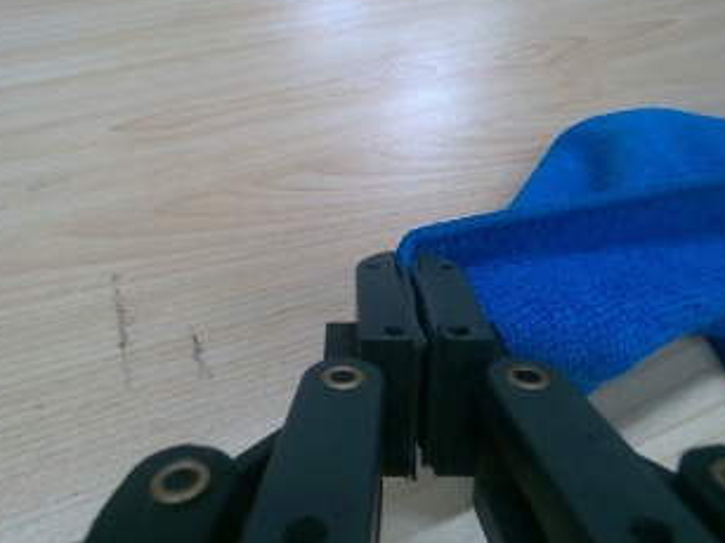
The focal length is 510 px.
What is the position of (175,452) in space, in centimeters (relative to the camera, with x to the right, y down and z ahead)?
(-2.3, 2.2, 6.1)

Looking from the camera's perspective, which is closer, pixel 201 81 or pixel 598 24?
pixel 201 81

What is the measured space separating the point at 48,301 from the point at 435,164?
0.153 m

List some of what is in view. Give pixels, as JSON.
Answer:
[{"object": "cloth", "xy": [655, 256]}]

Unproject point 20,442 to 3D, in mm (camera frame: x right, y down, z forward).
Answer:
(-93, 46, 136)

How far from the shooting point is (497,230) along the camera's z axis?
13.2 centimetres

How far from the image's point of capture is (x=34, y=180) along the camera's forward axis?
0.194m

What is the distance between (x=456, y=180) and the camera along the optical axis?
21.2cm

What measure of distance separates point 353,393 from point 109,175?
0.561 ft

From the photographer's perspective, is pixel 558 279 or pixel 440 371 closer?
pixel 440 371

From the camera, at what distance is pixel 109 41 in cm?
25.6

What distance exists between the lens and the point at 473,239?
0.132 meters

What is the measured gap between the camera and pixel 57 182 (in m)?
0.194

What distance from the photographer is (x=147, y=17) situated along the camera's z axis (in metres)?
0.272

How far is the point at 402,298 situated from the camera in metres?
0.094

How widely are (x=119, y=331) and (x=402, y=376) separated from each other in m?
0.114

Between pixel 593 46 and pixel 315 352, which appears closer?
pixel 315 352

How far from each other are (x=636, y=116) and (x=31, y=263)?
22.6cm
